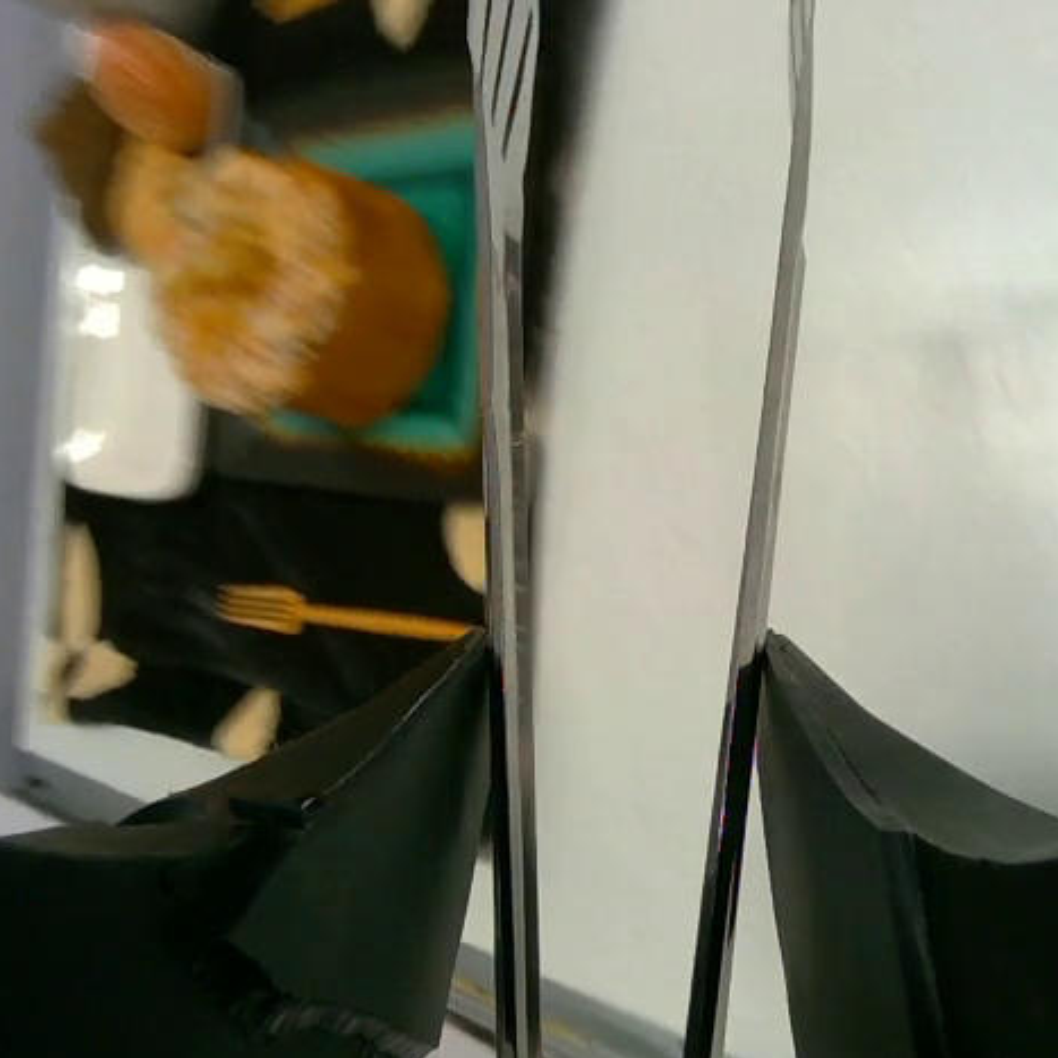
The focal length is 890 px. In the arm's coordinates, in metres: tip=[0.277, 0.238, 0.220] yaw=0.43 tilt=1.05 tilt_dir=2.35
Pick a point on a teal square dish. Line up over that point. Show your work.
Teal square dish: at (420, 164)
Spot straight below the gripper: (941, 635)
Error right in the picture ≈ -0.245 m
Error up in the picture ≈ 0.232 m
Picture right, in the arm's axes = (cos(yaw), sin(yaw)) = (cos(0.43), sin(0.43)) = (0.909, 0.417)
Picture up, in the arm's axes = (-sin(yaw), cos(yaw)) = (-0.417, 0.909)
Move = error right × picture right + error up × picture up = -0.245 × (0.909, 0.417) + 0.232 × (-0.417, 0.909) = (-0.319, 0.109) m
Target = tip + move = (0.277, 0.238) + (-0.319, 0.109) = (-0.042, 0.347) m
Length of the move = √((-0.319)² + 0.109²) = 0.337 m
Lined up before the move (within 0.02 m)? 0.337 ≥ 0.02, so no
